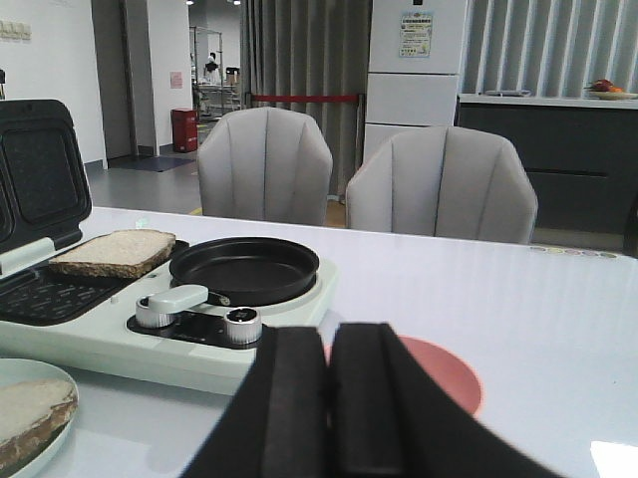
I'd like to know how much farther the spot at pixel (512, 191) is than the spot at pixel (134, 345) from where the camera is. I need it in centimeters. 79.0
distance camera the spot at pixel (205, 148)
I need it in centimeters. 173.7
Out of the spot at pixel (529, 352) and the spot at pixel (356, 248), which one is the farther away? spot at pixel (356, 248)
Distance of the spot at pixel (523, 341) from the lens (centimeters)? 55.2
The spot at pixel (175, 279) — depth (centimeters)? 51.3
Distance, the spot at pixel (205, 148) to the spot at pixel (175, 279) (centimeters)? 129.1
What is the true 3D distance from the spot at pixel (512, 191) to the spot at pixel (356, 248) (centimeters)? 56.5
